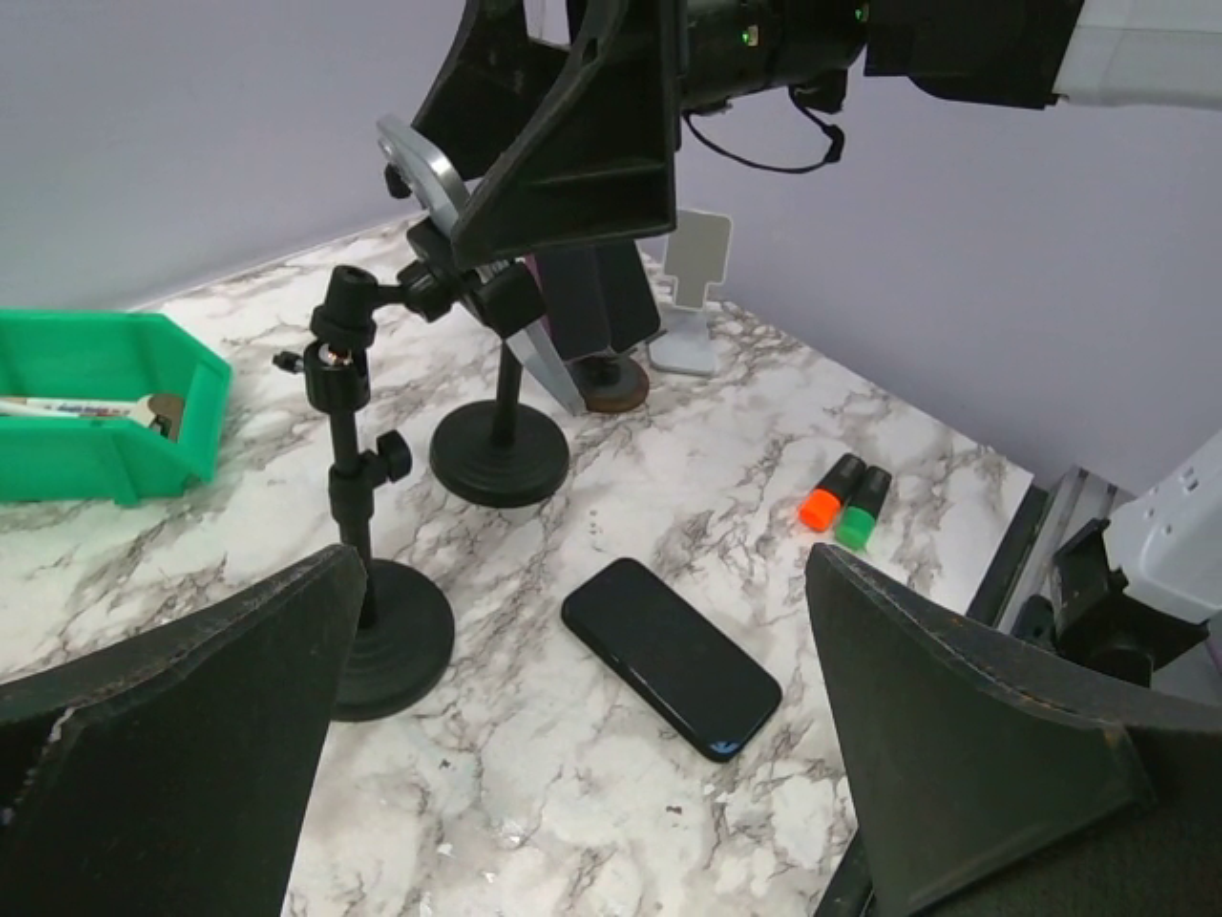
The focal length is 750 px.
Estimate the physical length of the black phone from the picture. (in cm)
14.8 cm
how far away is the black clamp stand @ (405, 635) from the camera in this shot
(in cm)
46.5 cm
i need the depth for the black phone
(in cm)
50.4 cm
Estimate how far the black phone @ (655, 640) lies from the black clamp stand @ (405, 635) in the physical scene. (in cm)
16.3 cm
